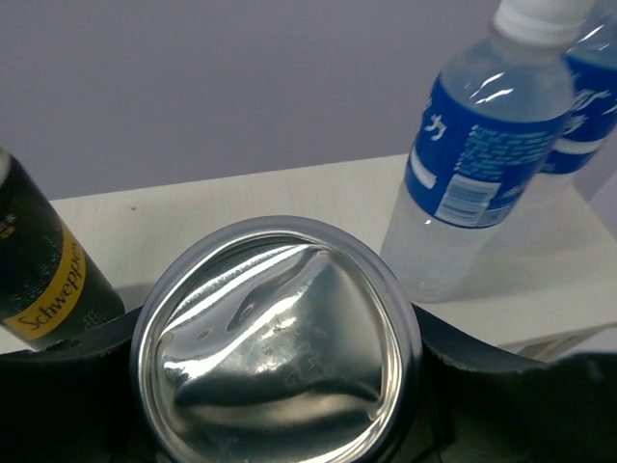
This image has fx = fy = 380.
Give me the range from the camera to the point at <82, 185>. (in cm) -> 49.6 centimeters, roughly.
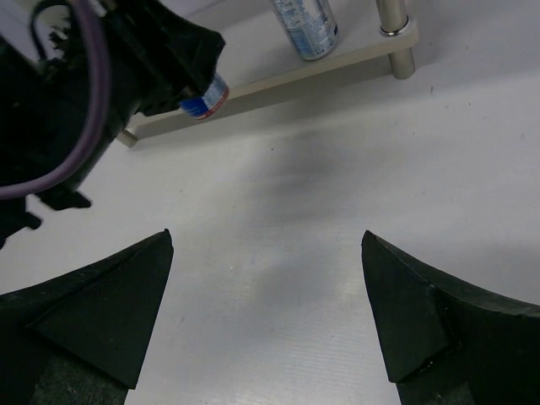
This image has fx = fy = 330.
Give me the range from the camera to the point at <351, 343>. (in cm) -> 29.0 centimeters, roughly.
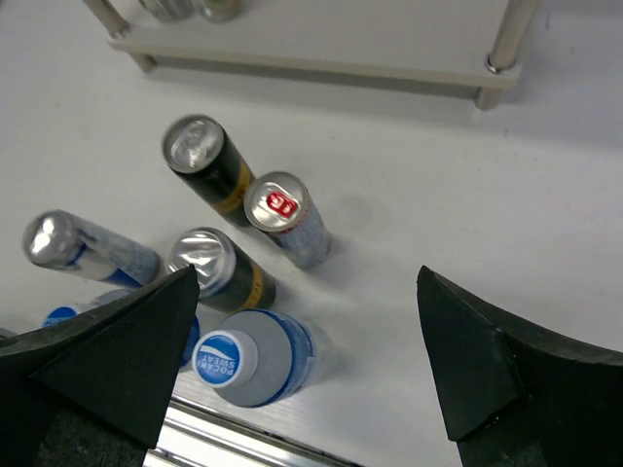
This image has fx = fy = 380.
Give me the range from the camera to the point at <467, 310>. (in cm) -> 9.8 centimeters, roughly.
